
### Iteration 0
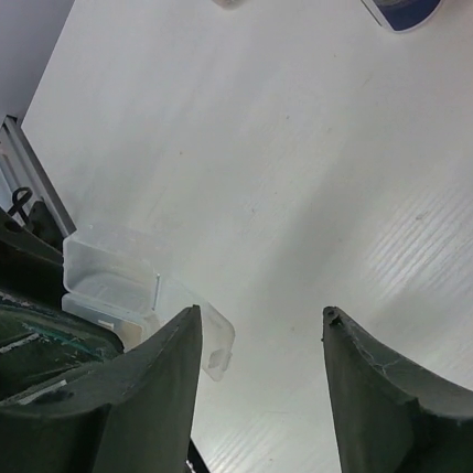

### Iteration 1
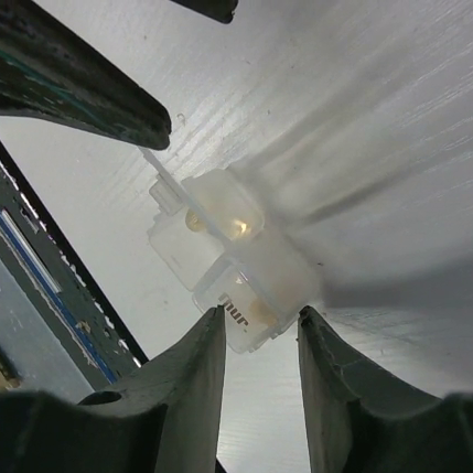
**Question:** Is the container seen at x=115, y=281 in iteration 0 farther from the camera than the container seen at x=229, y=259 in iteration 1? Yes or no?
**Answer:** yes

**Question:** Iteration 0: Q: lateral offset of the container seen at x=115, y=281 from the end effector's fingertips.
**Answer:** left 0.058 m

